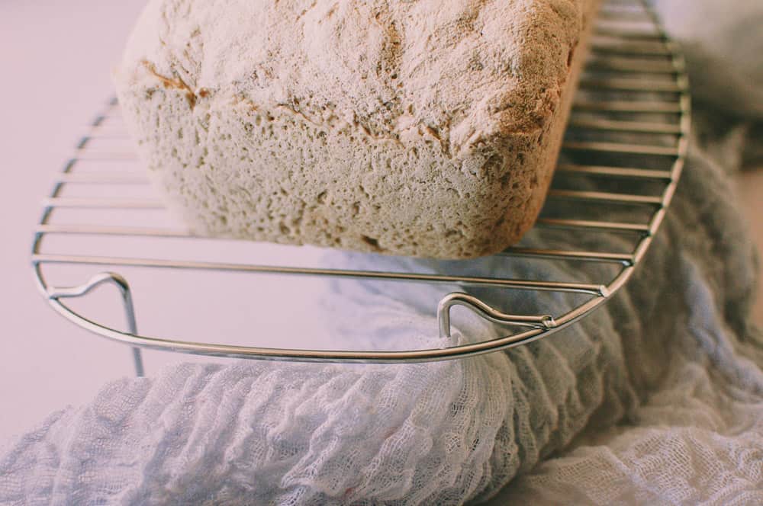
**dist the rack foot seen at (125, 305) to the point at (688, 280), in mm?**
About 195 mm.

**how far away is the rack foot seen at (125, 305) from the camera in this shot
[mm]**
About 332 mm.

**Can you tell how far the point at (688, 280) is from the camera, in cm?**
About 38.0 cm.

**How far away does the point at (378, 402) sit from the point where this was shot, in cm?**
About 30.7 cm.

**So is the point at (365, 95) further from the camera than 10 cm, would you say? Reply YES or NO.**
YES.

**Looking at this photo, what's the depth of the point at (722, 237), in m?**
About 0.398 m.

